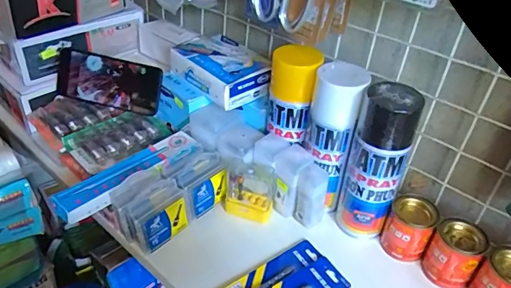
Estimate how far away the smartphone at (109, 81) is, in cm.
63.3
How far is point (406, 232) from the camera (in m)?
0.50
